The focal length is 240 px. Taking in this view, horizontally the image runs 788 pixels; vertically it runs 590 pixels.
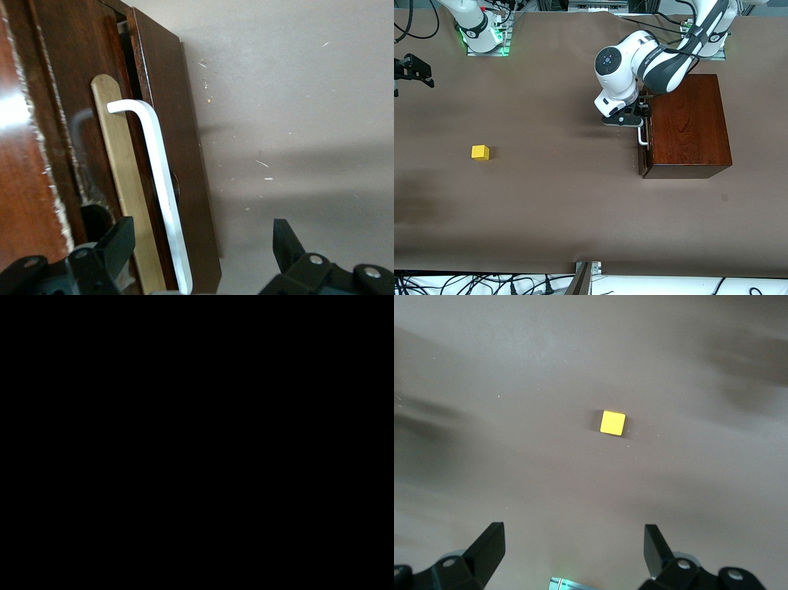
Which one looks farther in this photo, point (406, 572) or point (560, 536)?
point (560, 536)

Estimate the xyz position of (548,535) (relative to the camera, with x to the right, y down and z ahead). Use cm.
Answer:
(-12.4, 26.0, 67.3)

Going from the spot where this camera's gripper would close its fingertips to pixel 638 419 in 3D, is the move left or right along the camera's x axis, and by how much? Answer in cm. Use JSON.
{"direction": "right", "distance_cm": 12.3}

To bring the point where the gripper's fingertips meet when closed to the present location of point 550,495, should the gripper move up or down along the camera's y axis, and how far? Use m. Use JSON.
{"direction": "down", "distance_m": 0.083}

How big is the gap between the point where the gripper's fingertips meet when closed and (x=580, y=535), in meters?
0.540

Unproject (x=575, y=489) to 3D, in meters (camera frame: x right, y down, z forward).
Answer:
(-0.046, 0.124, 0.639)

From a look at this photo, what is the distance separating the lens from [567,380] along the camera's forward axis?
58.5cm

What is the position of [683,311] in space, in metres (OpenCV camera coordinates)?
(0.204, -0.299, 0.533)

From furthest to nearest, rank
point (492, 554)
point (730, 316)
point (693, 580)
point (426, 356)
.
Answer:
point (426, 356) > point (730, 316) > point (492, 554) > point (693, 580)

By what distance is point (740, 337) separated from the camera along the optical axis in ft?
1.750

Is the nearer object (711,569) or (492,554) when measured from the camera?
(492,554)

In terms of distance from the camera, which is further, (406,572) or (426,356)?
(426,356)

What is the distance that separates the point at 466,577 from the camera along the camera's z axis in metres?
0.102

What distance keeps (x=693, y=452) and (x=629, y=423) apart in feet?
0.583

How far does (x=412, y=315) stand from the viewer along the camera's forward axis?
585 millimetres

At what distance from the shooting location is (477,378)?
23.70 inches

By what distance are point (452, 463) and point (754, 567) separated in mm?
872

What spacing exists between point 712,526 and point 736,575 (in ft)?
2.022

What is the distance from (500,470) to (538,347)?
33.4 centimetres

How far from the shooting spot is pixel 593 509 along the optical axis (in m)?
0.646

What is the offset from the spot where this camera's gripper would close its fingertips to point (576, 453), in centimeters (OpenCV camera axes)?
(-3.1, -3.3, 45.6)

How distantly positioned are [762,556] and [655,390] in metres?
0.529

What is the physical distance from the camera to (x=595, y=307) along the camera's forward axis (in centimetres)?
54.7

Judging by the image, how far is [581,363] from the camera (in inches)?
22.58

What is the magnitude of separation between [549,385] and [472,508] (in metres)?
0.415

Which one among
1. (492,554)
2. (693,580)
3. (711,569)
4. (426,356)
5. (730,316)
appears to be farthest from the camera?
(711,569)

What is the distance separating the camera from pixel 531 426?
0.615 metres
